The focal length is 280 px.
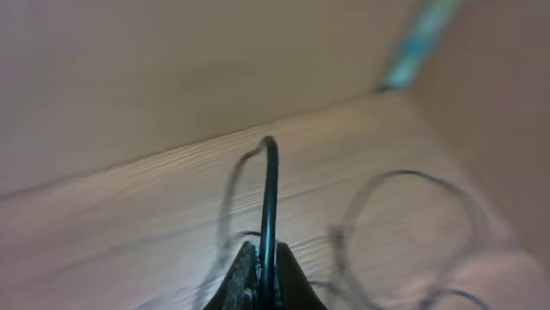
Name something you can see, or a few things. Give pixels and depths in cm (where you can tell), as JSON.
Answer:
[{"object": "cardboard-coloured wall", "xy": [172, 70], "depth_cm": 41.4}, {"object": "black cable", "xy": [271, 180]}]

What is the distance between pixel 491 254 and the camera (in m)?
0.47

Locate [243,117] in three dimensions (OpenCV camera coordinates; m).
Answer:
(-0.059, -0.073, 0.567)

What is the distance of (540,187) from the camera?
422mm

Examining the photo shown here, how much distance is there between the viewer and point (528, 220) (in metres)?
0.45

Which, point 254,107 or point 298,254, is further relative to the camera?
point 254,107

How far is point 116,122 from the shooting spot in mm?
447

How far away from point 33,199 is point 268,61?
1.600 feet

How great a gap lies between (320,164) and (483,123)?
0.29 metres

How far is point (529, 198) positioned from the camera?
1.445 feet

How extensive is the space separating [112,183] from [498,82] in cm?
68.2

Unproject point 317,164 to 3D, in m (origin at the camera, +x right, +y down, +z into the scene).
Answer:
(0.089, 0.022, 0.550)

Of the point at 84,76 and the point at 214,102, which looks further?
the point at 214,102

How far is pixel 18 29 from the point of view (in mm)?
298

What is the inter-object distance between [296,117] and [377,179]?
0.21m

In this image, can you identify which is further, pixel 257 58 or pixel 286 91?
pixel 286 91

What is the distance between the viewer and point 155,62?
393mm

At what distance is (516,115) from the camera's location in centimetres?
42.3
